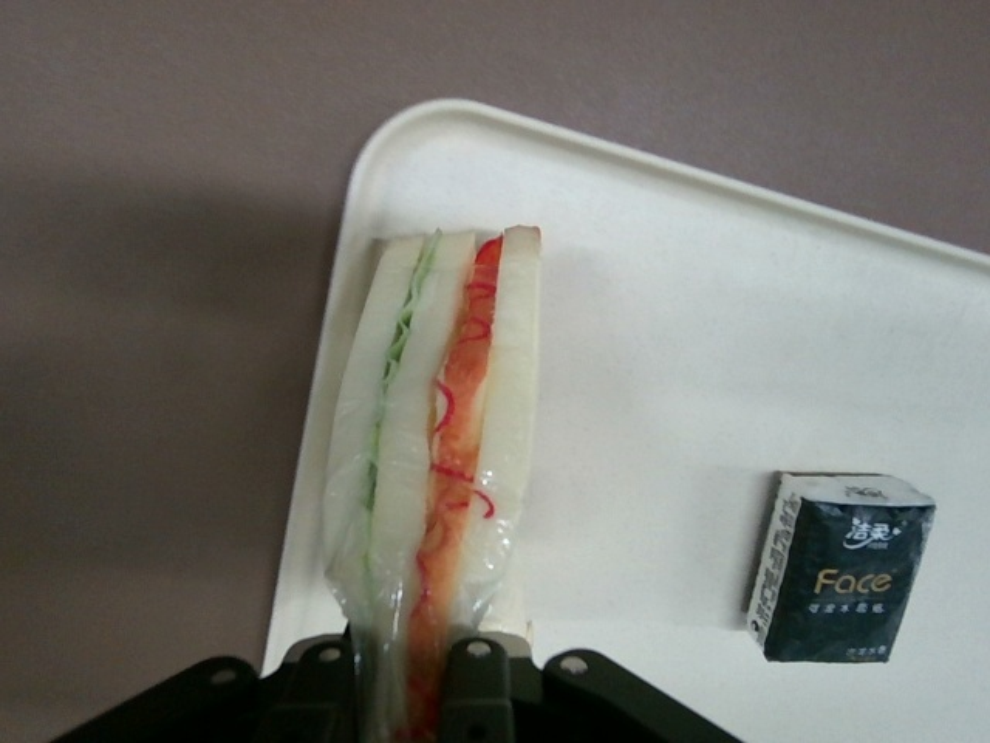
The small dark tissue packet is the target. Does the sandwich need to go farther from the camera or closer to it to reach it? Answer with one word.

farther

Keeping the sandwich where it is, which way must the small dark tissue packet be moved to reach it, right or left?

left

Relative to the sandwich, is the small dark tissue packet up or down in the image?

down

